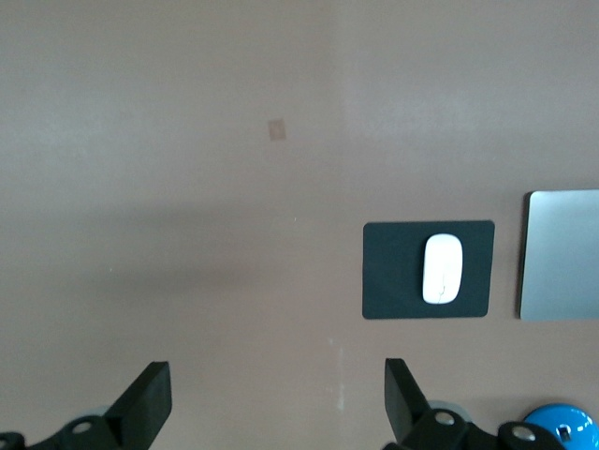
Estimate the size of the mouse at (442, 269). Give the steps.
Real size ≈ 11.3 cm
Opposite edges: (441, 304), (444, 233)
Size in the image = √((444 − 441)² + (304 − 233)²) = 71 px
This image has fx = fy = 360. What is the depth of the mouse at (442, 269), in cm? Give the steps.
Distance from the camera = focal length × real size / size in the image = 360 × 11.3 / 71 = 57.3 cm
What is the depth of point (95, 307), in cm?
59.0
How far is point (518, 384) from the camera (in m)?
0.613
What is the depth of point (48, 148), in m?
0.542
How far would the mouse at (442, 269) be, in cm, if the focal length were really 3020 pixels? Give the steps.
Distance from the camera = focal length × real size / size in the image = 3020 × 11.3 / 71 = 480.6 cm
